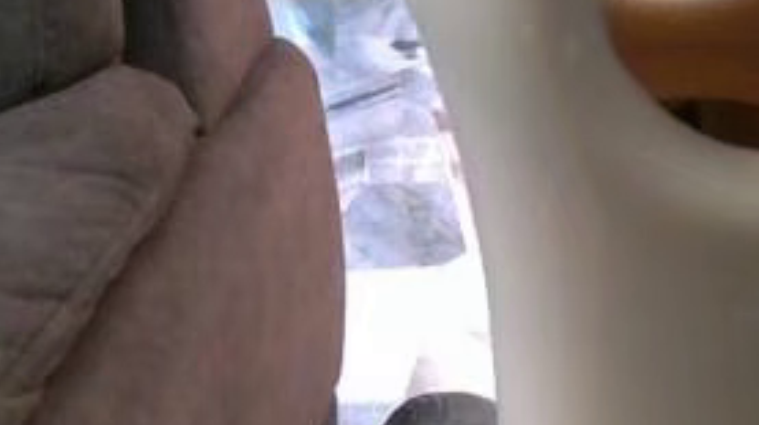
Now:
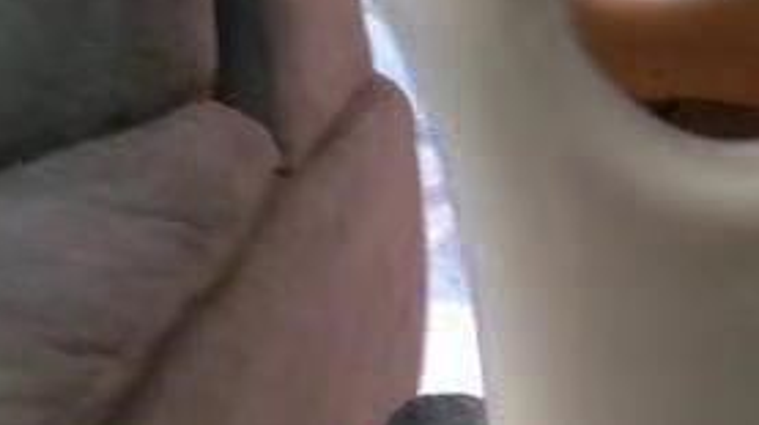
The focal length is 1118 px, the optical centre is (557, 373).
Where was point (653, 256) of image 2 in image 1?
moved
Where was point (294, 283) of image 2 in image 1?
[221, 237]
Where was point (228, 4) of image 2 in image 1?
out of view
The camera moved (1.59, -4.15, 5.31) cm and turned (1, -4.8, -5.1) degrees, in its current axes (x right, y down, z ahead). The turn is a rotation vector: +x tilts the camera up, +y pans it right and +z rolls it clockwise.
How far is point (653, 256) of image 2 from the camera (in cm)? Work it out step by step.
Match in image 1: it moved, so can't triangulate
Depth ≈ 5.6 cm
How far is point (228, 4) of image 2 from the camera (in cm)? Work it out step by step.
Match in image 1: out of view, so can't triangulate
Depth ≈ 77.1 cm
